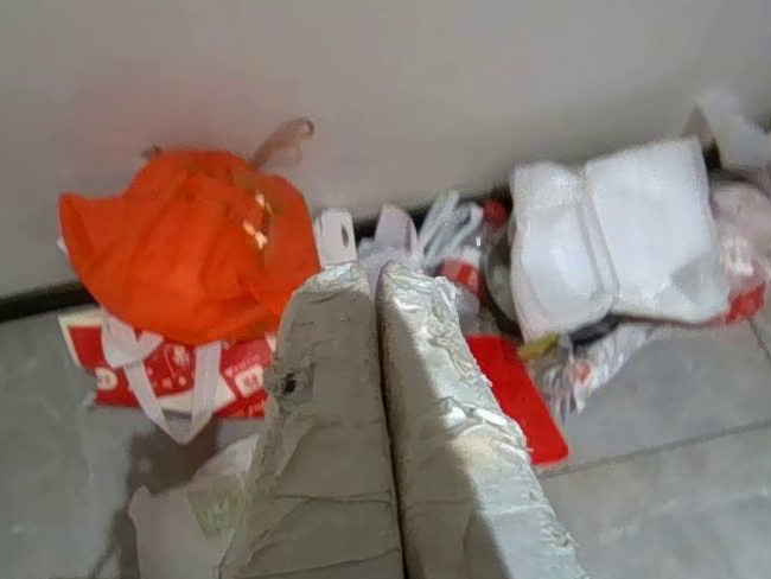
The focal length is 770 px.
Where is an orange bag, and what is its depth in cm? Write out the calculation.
Position in the image: (193, 255)
Edges: (76, 270), (310, 221)
Size in pixels = √((310 - 76)² + (270 - 221)²) = 239 px
Real size ≈ 22.9 cm
Depth = focal length × real size / size in pixels = 770 × 22.9 / 239 = 73.8 cm
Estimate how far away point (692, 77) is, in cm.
89.1
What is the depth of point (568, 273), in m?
0.868
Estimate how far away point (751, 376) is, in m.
0.922
